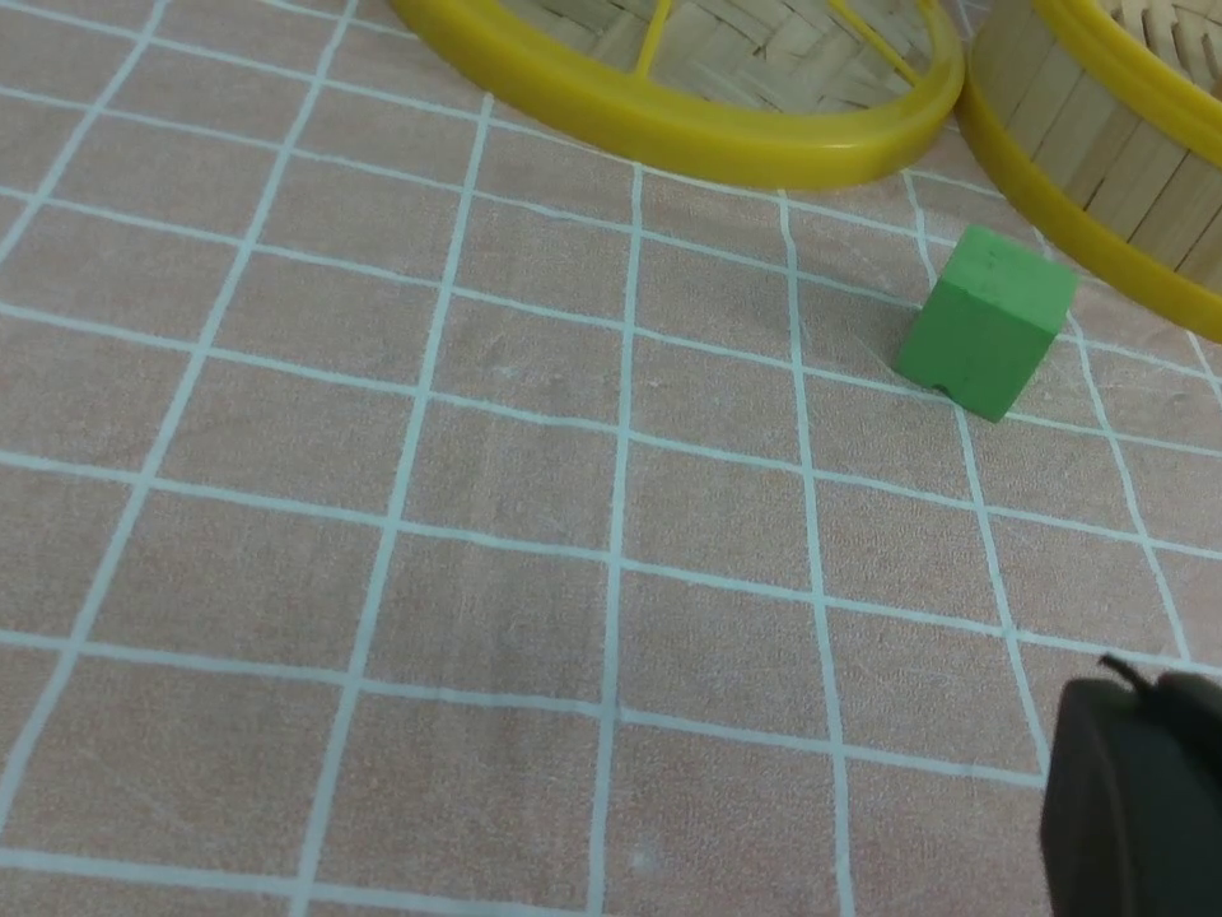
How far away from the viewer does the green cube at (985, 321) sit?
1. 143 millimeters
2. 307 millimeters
2.

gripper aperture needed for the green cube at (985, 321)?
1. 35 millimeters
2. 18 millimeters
1.

